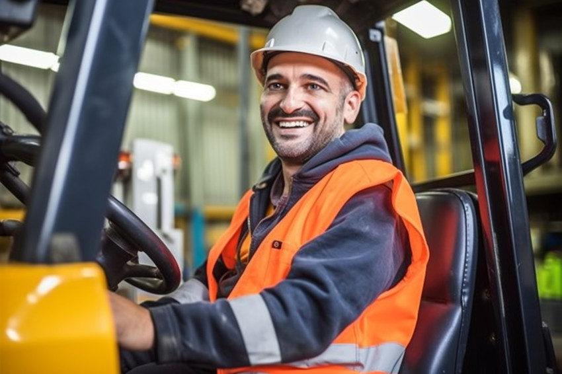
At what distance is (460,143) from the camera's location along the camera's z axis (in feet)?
47.0

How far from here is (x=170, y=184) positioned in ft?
15.1

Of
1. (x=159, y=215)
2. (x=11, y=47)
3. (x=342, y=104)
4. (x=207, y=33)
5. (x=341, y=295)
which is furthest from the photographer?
(x=207, y=33)

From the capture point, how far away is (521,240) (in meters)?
1.72

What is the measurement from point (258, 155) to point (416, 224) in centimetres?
1295

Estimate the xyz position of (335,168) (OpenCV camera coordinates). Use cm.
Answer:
(15, -5, 179)

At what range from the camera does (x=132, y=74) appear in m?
1.11

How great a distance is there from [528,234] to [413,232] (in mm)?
347

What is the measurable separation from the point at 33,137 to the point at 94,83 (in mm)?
447

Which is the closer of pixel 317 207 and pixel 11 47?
pixel 317 207

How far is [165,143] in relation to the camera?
1375 cm

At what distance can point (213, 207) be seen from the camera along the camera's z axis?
14070 mm

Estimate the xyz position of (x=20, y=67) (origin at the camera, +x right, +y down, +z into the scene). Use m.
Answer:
(-4.76, -2.20, 11.93)

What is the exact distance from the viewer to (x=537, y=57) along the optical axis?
10688mm

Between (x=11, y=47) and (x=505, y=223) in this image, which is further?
(x=11, y=47)

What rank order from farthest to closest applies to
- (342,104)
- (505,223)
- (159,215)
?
(159,215), (342,104), (505,223)

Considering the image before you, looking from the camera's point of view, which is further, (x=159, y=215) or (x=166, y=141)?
(x=166, y=141)

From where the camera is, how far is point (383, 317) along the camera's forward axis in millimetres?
1635

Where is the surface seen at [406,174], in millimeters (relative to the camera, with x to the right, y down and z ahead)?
(469, -48, 2428)

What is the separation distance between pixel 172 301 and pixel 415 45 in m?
13.0

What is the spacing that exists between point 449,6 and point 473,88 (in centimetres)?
28

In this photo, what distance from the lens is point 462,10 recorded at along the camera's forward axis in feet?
5.93

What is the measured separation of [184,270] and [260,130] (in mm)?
8411
